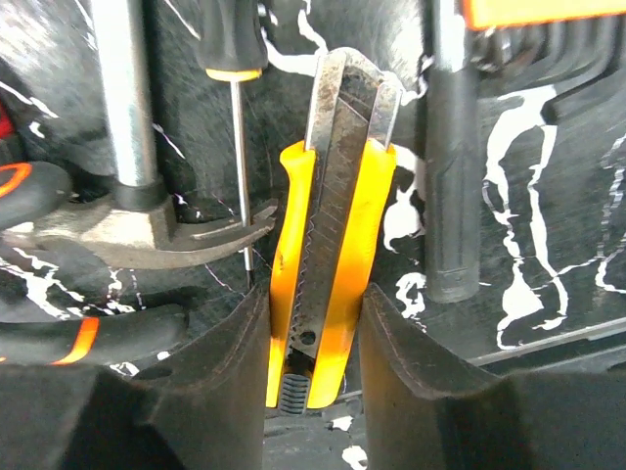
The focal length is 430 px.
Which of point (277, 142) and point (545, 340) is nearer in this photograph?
point (277, 142)

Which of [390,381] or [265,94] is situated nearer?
[390,381]

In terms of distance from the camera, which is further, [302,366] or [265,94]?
[302,366]

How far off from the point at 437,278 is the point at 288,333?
0.176 feet

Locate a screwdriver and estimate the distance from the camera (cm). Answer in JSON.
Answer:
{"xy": [235, 38], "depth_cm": 10.1}

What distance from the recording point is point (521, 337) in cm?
17.5

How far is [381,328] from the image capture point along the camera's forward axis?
0.330ft

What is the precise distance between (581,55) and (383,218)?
0.071 meters

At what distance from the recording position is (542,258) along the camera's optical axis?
0.153 meters

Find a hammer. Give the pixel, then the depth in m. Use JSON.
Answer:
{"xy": [127, 226], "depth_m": 0.127}

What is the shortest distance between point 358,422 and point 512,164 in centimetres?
14.9

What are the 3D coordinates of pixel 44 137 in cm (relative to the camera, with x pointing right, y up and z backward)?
(-8.3, 3.0, -13.2)

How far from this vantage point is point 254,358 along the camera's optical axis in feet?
0.288

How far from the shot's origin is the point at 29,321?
0.175 meters

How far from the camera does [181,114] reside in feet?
0.417

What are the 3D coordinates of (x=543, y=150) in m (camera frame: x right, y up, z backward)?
(0.072, 0.026, -0.130)

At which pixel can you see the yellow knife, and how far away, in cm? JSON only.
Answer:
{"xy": [332, 226], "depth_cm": 12.2}

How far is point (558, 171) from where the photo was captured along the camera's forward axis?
0.439 feet

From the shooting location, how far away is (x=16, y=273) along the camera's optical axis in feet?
0.530

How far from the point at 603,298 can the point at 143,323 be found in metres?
0.178
